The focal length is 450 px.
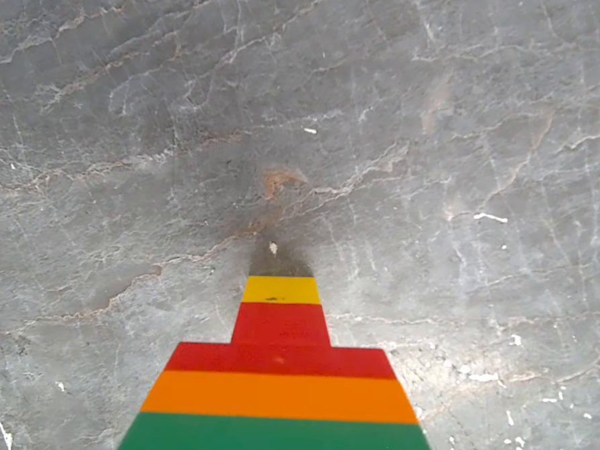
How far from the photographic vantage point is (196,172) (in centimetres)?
20.3

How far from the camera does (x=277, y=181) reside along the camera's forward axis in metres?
0.21

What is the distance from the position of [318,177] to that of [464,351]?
0.350 ft

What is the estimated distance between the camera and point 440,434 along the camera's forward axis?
0.752 feet

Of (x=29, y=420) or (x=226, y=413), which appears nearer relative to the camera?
(x=226, y=413)

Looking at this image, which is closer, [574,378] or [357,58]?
[357,58]

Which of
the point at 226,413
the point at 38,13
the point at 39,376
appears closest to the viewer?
the point at 226,413

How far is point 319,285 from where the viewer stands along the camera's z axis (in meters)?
0.21

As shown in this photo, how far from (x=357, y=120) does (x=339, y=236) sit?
0.163ft

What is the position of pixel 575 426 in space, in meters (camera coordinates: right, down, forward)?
(0.137, 0.094, 0.232)

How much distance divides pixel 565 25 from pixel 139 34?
183 millimetres

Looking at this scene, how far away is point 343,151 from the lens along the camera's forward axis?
8.07 inches

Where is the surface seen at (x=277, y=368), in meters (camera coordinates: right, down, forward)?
(-0.006, 0.035, 0.116)

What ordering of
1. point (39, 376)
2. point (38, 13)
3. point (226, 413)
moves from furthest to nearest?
point (39, 376) > point (38, 13) > point (226, 413)

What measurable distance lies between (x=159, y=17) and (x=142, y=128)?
0.04m

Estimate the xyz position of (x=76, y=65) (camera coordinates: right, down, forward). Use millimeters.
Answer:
(-98, -65, 193)

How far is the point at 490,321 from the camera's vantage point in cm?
22.1

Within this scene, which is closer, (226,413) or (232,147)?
(226,413)

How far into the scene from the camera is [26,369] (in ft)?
0.70

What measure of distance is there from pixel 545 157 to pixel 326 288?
0.370 feet

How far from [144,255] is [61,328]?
0.05 meters

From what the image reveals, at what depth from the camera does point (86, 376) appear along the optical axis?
215 mm

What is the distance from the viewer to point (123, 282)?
0.686 feet
